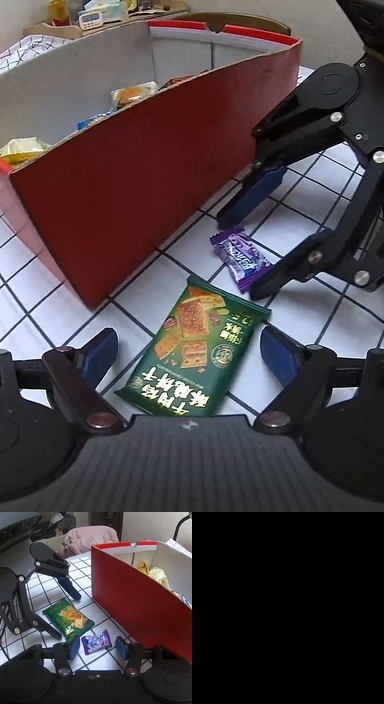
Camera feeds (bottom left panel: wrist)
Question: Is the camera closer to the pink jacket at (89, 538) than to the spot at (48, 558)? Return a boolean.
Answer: false

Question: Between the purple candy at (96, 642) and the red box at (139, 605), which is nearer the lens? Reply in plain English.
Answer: Of the two, the red box at (139, 605) and the purple candy at (96, 642), the one nearest the camera is the red box.

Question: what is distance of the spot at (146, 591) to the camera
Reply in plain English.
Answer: From the lens, the spot at (146, 591) is about 10.1 centimeters away.

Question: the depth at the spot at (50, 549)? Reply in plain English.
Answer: The z-distance from the camera to the spot at (50, 549) is 17.4 centimeters.

